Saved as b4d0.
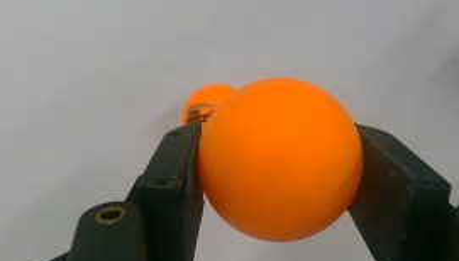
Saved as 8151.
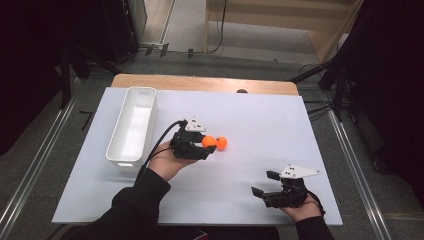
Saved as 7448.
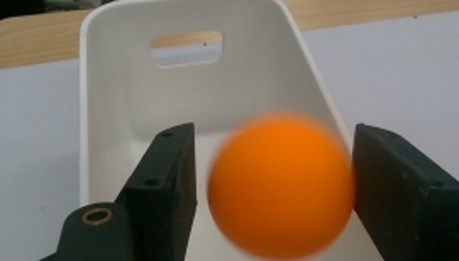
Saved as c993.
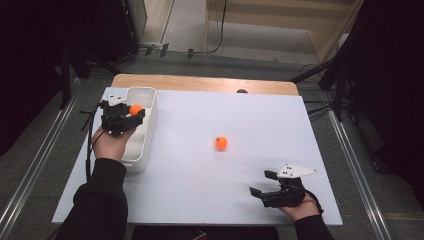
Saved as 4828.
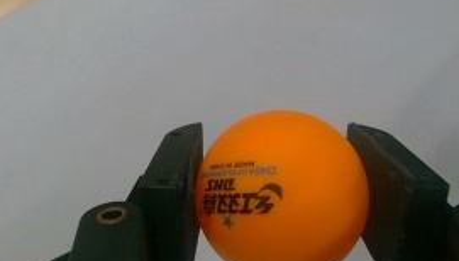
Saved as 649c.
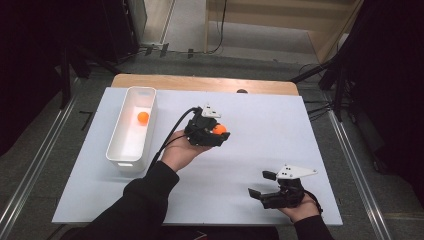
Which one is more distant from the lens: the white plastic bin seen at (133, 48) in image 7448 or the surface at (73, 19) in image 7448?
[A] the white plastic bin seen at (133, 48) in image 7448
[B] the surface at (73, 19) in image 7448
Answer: B
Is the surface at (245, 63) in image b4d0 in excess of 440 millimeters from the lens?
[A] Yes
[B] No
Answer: B
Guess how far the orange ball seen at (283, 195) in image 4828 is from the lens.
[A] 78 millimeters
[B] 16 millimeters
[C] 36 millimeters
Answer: A
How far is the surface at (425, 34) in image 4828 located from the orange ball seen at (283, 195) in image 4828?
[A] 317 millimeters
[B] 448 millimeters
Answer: A
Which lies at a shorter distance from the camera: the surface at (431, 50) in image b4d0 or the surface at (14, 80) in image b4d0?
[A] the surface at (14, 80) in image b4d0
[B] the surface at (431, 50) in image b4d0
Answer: A
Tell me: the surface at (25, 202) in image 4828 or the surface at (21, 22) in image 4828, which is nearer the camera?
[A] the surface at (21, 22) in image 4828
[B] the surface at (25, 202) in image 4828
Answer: B
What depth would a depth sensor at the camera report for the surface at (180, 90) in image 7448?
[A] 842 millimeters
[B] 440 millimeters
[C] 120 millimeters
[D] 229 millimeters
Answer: D
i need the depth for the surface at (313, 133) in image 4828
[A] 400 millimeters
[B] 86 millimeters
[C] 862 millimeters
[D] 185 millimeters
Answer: B
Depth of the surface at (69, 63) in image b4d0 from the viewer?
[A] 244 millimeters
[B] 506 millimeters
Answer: A
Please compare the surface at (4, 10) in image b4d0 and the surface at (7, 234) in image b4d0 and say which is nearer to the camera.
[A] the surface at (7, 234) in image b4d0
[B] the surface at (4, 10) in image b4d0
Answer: A
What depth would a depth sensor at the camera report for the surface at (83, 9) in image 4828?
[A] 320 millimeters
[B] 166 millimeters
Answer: A
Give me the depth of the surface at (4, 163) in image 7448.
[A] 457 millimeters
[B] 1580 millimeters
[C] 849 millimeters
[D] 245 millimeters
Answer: D
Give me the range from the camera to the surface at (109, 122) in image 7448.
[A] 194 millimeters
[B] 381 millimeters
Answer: A
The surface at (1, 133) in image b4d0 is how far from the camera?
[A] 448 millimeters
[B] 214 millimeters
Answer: B
